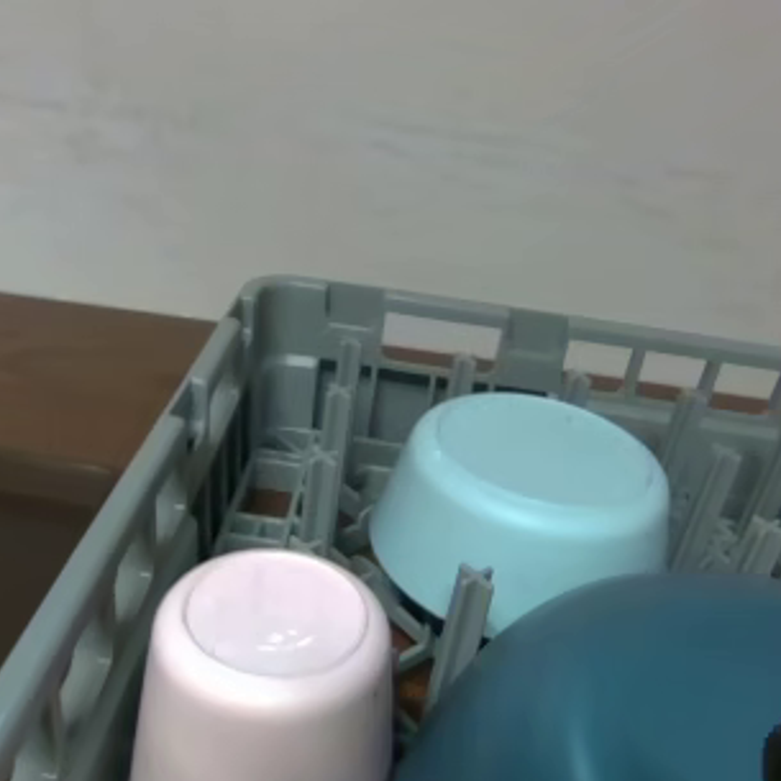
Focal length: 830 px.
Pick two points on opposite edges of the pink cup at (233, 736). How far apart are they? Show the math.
True size ≈ 6.1 cm
Edges: (138, 727), (390, 752)
Size in the image = √((390 − 138)² + (752 − 727)²) = 253 px
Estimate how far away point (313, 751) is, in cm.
18.4
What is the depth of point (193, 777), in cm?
18.7
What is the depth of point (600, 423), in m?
0.334
